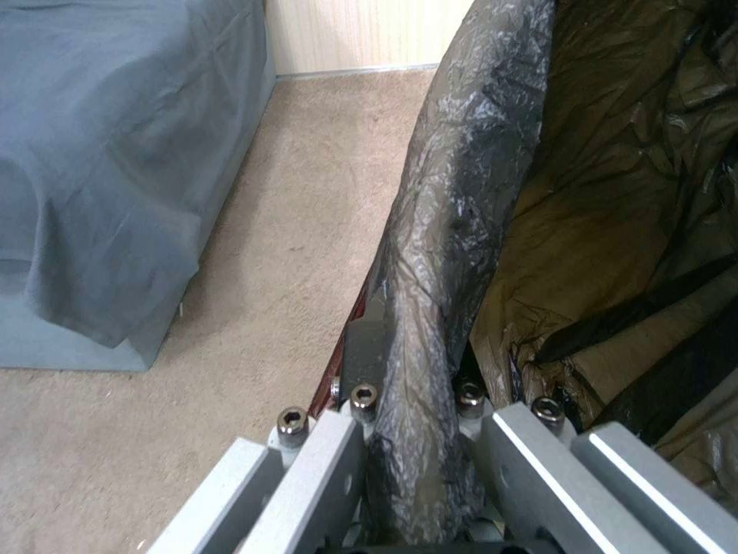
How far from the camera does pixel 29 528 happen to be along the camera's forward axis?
465 millimetres

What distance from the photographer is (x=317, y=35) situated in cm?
100.9

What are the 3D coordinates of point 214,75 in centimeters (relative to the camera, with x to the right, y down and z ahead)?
(-25.8, -26.0, 62.9)

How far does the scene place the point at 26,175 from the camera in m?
0.360

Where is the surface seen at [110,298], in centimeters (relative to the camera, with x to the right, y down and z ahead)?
(-30.1, 1.6, 43.7)

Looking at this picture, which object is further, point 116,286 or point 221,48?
point 221,48

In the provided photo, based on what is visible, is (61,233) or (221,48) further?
(221,48)

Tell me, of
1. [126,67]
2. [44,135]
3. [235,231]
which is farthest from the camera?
[235,231]

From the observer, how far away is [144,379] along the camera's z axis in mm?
569

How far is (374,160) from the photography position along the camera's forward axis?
32.10 inches

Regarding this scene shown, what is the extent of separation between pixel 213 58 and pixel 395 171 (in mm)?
372

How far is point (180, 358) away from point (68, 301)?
19.6cm

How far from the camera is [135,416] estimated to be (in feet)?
1.758

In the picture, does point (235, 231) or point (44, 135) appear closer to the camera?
point (44, 135)

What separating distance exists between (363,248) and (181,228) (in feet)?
0.986

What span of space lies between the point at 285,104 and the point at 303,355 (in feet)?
2.018

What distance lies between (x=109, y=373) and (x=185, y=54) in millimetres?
384

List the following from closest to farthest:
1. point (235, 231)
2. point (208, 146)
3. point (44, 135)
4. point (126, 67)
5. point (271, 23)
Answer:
point (44, 135)
point (126, 67)
point (208, 146)
point (235, 231)
point (271, 23)

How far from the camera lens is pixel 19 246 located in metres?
0.391

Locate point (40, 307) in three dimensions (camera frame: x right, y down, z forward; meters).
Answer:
(-0.338, 0.020, 0.385)

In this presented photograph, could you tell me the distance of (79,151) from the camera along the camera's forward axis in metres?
0.389

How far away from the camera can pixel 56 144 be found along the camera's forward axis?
0.378 m

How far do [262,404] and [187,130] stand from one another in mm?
319
